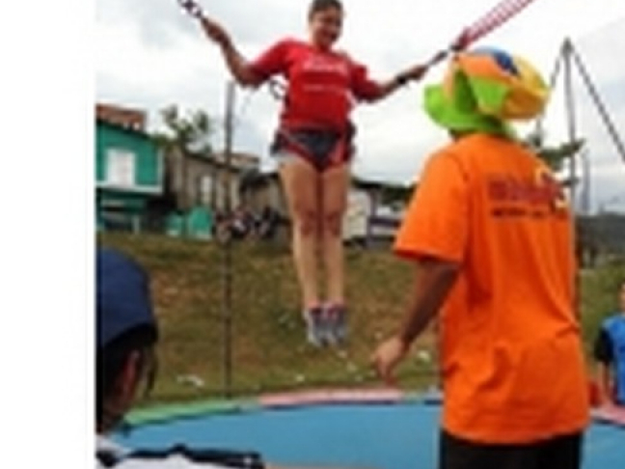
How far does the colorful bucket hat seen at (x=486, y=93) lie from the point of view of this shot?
About 11.4 ft.
